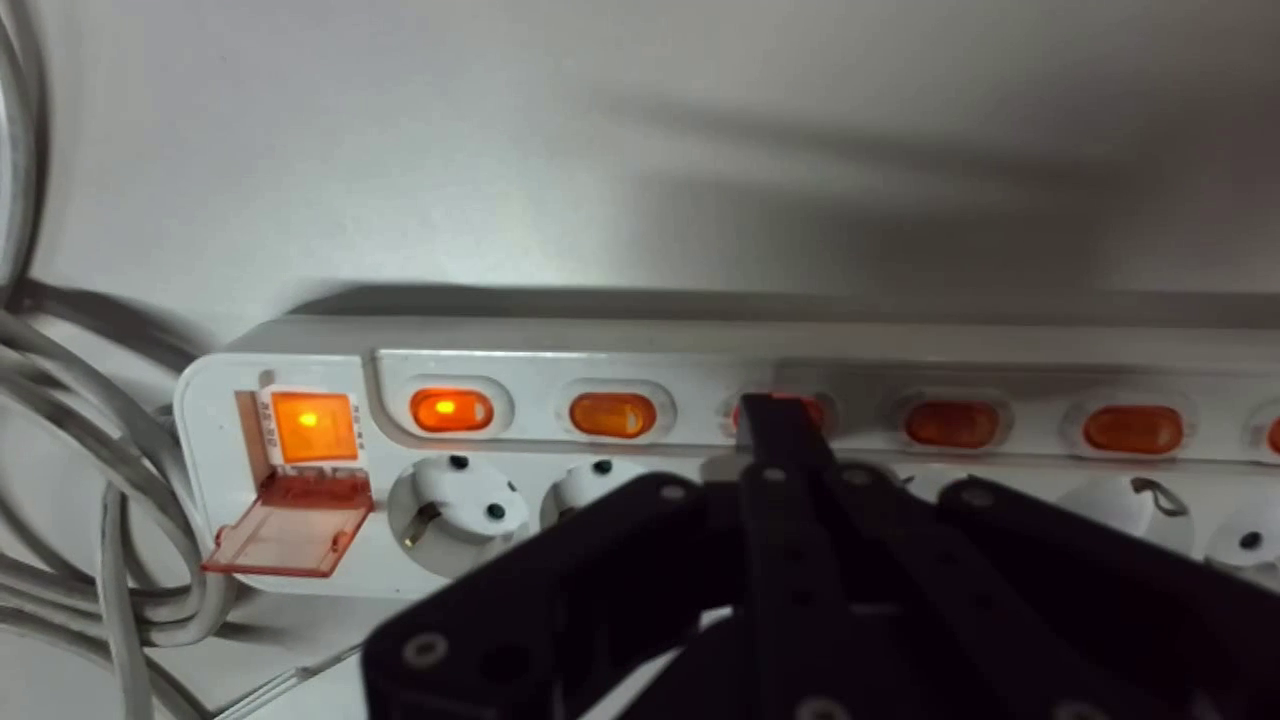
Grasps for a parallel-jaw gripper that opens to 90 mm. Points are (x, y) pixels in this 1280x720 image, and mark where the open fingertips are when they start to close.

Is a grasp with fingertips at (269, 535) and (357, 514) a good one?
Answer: No

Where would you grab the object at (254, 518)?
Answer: [[278, 436], [327, 602]]

